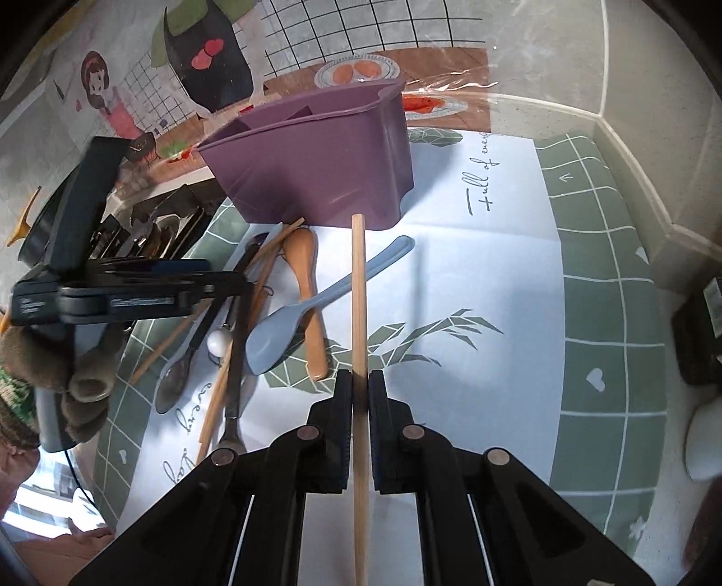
Prompt: Say the depth of point [437, 355]. Use metres.
Response: 0.160

Prompt: How big is the depth gap between point [261, 354] and point [511, 380] in metres?
Response: 0.039

Prompt: Does point [404, 477] lie beyond 0.08 m of the camera?
Response: No.

Prompt: How far apart are point [511, 380] and point [566, 423] in real space, point to point in metres?
Response: 0.045

Prompt: Depth difference? point [155, 366] vs. point [363, 527]. Use metres.
Response: 0.108

Prompt: Calculate the distance from point [155, 366] to point [261, 354]. Use metres.
Response: 0.133

